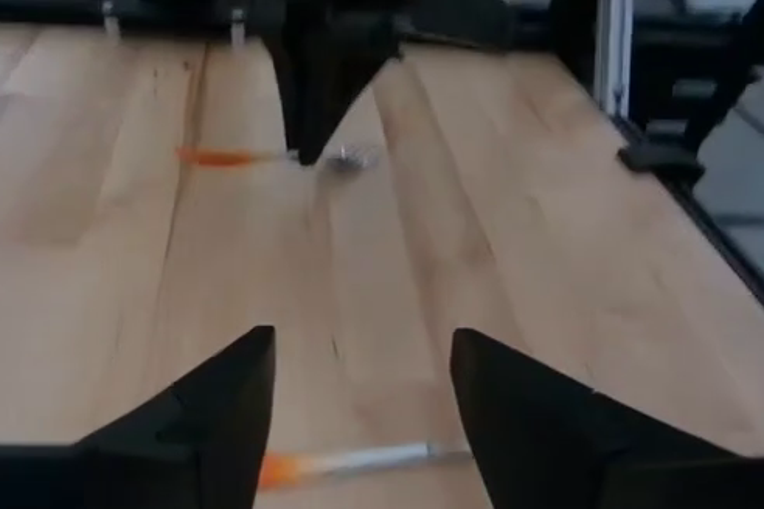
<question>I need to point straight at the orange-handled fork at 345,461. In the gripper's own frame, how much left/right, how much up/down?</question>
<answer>0.003m left, then 0.084m down</answer>
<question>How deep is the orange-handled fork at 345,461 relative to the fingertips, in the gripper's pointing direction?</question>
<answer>Around 0.065m</answer>
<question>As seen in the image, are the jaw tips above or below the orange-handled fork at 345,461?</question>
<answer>Above</answer>
